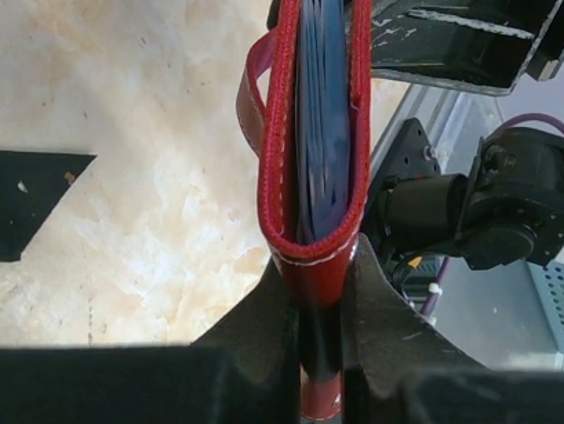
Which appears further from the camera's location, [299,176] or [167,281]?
[167,281]

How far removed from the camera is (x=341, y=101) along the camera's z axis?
10.6 cm

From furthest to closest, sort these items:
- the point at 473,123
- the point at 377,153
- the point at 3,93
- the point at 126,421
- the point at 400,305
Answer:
1. the point at 473,123
2. the point at 377,153
3. the point at 3,93
4. the point at 400,305
5. the point at 126,421

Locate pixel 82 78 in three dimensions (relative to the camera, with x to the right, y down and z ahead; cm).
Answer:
(-9.1, -6.1, 27.5)

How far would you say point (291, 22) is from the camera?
0.11 m

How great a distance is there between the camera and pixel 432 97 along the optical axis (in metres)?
0.57

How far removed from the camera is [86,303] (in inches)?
10.75

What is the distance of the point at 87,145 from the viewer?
0.904 feet

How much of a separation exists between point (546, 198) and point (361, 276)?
0.965 feet

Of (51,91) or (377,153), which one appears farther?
(377,153)

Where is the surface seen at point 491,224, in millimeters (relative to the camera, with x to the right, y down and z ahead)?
(137, 8, 380)

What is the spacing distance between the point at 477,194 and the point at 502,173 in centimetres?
2.1

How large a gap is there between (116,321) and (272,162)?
0.21m

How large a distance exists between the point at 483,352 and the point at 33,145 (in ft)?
1.72

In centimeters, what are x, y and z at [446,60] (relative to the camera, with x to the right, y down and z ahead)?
(5.7, -5.3, 20.1)

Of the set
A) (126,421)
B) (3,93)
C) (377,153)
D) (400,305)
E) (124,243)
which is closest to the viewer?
(126,421)

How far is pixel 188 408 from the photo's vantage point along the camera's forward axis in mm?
33

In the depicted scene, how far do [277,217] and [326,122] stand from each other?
0.074 ft

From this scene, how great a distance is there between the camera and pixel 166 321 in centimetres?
30.7

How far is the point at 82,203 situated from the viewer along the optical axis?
10.74 inches

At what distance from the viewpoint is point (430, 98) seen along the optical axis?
0.57 metres

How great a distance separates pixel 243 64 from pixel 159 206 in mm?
109

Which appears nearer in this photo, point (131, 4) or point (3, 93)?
point (3, 93)
